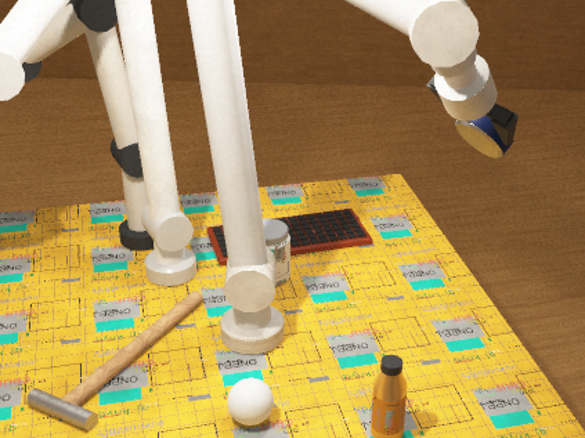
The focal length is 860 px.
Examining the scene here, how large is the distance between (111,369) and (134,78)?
17.83 inches

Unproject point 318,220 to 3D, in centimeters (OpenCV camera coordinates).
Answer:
(5.3, 0.3, 172.9)

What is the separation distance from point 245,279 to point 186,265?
260mm

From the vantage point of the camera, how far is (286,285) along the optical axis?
155.7 cm

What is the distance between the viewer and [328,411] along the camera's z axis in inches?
49.77

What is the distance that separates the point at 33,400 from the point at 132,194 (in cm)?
47.6

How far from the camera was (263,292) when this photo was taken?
1330 millimetres

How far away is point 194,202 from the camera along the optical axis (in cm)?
183.2

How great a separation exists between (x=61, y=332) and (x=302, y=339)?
396 mm

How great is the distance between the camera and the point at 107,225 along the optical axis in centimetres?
174.7

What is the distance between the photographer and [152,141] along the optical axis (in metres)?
1.43

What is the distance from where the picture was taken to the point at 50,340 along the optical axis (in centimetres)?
142.1

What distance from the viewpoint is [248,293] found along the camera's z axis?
1332 millimetres

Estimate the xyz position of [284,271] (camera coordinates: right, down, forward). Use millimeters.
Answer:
(-15, 94, 1543)

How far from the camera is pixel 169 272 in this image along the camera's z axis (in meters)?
1.54

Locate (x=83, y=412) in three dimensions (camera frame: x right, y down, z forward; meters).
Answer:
(-0.294, 0.274, 1.231)
